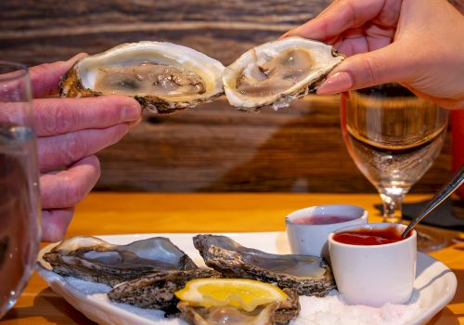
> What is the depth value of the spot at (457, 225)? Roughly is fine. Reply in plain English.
It's 0.87 m away.
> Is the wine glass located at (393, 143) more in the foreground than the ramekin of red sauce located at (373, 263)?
no
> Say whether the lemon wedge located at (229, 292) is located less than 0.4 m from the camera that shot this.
no
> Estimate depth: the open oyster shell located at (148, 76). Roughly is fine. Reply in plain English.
0.76 m from the camera.
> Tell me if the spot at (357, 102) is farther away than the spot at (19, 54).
no
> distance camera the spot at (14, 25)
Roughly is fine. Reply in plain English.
I'd say 1.06 m.
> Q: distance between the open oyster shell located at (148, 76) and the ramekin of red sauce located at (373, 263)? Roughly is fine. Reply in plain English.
Best guess: 0.21 m.
